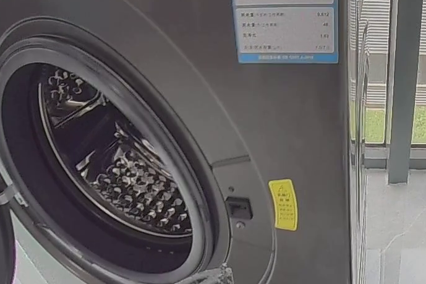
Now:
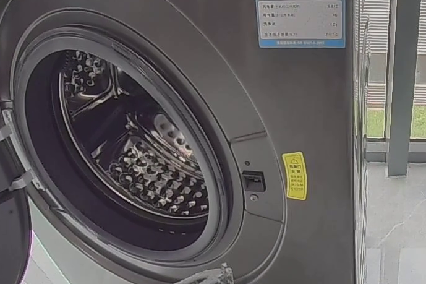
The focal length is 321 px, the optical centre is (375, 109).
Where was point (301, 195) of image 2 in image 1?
[291, 224]
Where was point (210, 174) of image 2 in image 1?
[192, 200]
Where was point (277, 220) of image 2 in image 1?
[267, 248]
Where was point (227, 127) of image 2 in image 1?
[208, 150]
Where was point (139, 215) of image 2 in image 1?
[125, 233]
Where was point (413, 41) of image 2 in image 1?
[415, 41]
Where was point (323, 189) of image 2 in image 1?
[315, 217]
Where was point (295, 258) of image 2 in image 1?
out of view
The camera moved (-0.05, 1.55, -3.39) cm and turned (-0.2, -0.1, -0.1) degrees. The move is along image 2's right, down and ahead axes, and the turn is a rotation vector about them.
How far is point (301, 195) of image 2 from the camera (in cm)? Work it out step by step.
Match in image 1: (291, 224)
Lens distortion: too large to triangulate
Depth ≈ 30.0 cm
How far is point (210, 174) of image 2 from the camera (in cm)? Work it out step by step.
Match in image 1: (192, 200)
Lens distortion: too large to triangulate
Depth ≈ 29.7 cm
